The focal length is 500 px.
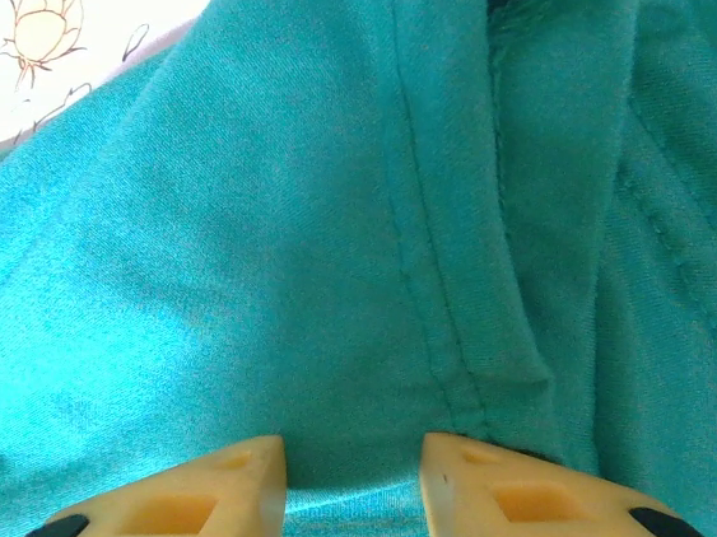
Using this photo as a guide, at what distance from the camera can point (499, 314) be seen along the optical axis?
8.3cm

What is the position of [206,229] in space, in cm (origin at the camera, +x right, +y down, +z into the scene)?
(-2.7, -0.7, 8.7)

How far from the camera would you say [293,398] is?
0.294ft

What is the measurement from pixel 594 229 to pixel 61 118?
10.1 centimetres

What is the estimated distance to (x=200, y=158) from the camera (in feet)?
0.28

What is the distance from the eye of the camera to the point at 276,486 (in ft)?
0.28

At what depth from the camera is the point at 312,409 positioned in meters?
0.09

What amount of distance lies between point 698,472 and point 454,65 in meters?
0.08

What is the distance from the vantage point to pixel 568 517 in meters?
0.07

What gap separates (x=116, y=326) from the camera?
0.09 metres

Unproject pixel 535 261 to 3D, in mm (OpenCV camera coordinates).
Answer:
(31, -1, 86)

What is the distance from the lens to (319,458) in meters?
0.09

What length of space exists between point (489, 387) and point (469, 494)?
0.85 inches

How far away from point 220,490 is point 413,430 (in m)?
0.04

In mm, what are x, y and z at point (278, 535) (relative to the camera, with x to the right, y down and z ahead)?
(-14, 47, 86)

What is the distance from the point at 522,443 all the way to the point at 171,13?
0.337ft

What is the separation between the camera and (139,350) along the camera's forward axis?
3.67 inches

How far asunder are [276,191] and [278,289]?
17 millimetres
